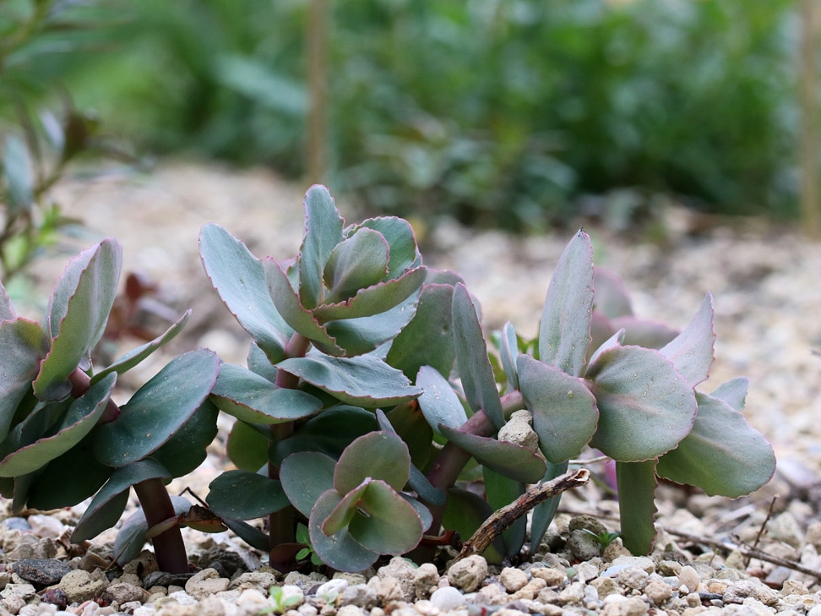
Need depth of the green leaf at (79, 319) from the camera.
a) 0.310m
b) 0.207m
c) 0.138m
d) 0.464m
d)
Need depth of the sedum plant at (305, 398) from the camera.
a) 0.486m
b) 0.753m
a)
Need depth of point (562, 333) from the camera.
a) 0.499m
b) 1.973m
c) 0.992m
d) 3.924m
a)
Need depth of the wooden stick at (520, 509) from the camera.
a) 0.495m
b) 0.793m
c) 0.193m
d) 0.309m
a)
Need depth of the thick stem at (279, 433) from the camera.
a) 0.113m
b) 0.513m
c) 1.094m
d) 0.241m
b)
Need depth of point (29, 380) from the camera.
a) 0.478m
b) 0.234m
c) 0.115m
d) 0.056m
a)
